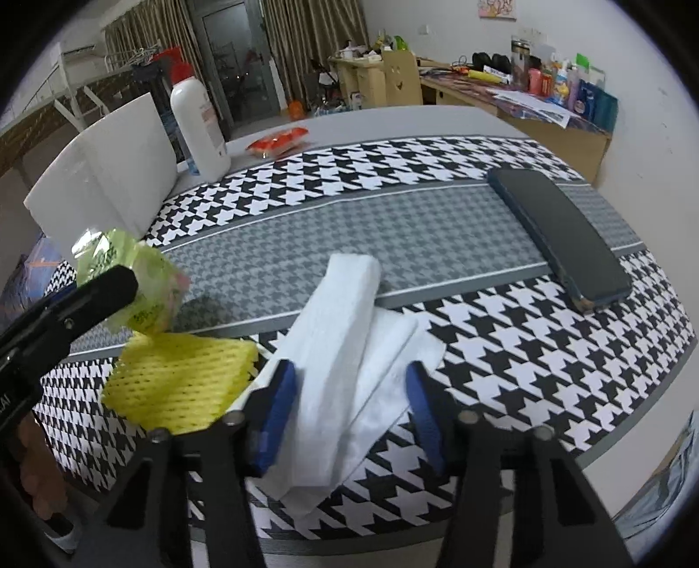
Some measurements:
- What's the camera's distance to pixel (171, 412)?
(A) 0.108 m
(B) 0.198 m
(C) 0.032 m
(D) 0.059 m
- A
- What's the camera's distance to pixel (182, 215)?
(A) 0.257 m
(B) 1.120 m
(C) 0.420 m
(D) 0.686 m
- A
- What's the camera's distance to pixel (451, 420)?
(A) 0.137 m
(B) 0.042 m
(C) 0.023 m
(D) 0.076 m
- D
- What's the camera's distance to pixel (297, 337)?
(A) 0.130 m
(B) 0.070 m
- A
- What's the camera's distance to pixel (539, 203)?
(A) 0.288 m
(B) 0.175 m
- B
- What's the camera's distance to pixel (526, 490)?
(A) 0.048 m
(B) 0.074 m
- A
